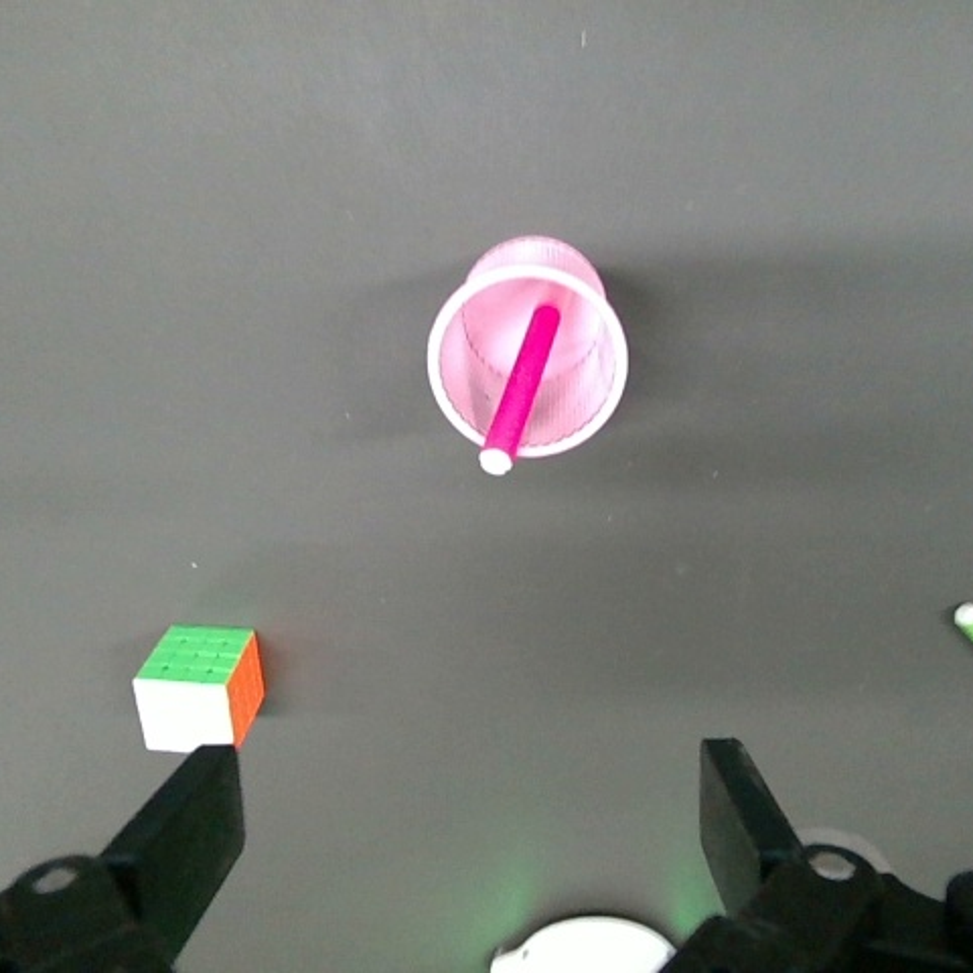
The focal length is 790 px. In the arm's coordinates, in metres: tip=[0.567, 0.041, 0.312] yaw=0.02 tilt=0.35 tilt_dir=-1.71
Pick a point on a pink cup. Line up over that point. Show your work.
Pink cup: at (564, 406)
Going straight down, the gripper lands at: (525, 426)
Offset right in the picture ≈ 0.018 m
Offset up in the picture ≈ -0.006 m, after correcting for the viewing angle (in raw pixels, the point is above the landing spot)
Picture right, in the arm's axes = (cos(yaw), sin(yaw)) = (cos(0.02), sin(0.02)) = (1.000, 0.020)
Picture up, in the arm's axes = (-sin(yaw), cos(yaw)) = (-0.020, 1.000)
Move = offset right × picture right + offset up × picture up = 0.018 × (1.000, 0.020) + (-0.006) × (-0.020, 1.000) = (0.018, -0.006) m
Target = tip + move = (0.567, 0.041) + (0.018, -0.006) = (0.585, 0.035) m
Distance to move = √(0.018² + (-0.006)²) = 0.019 m
Lined up to begin with (within 0.02 m)? 0.019 < 0.02, so yes
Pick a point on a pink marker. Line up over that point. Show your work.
Pink marker: at (528, 369)
Going straight down, the gripper lands at: (525, 426)
Offset right in the picture ≈ 0.000 m
Offset up in the picture ≈ 0.019 m
Picture right, in the arm's axes = (cos(yaw), sin(yaw)) = (cos(0.02), sin(0.02)) = (1.000, 0.020)
Picture up, in the arm's axes = (-sin(yaw), cos(yaw)) = (-0.020, 1.000)
Move = offset right × picture right + offset up × picture up = 0.000 × (1.000, 0.020) + 0.019 × (-0.020, 1.000) = (0.000, 0.019) m
Target = tip + move = (0.567, 0.041) + (0.000, 0.019) = (0.567, 0.060) m
Distance to move = √(0.000² + 0.019²) = 0.019 m
Lined up to begin with (within 0.02 m)? 0.019 < 0.02, so yes
